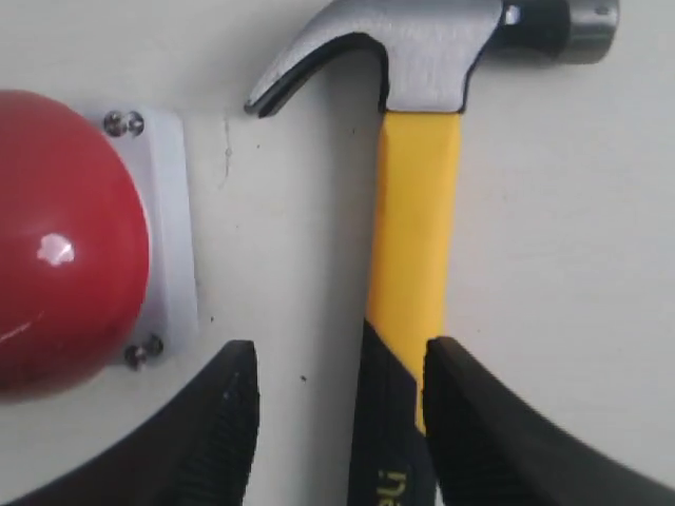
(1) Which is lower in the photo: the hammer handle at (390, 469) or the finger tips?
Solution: the hammer handle at (390, 469)
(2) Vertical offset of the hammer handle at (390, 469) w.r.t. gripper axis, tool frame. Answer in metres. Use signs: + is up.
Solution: -0.058
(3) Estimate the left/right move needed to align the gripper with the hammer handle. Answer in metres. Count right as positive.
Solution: 0.016
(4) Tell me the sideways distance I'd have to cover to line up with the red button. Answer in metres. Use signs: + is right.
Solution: -0.076
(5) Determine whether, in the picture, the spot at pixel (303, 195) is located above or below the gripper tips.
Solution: above
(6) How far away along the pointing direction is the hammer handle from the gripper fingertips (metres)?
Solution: 0.031
